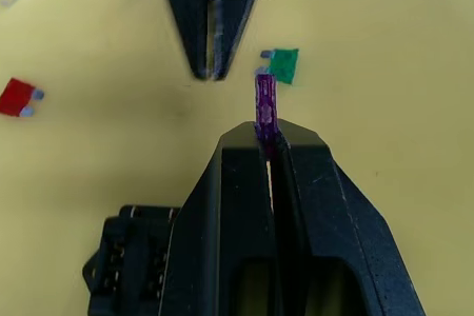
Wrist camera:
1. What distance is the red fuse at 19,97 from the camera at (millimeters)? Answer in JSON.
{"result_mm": 205}
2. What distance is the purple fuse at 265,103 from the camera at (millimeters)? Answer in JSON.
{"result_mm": 86}
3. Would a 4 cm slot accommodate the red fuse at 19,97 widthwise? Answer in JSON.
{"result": true}
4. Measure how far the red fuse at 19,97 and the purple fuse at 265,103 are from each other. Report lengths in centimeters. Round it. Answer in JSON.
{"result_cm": 16}
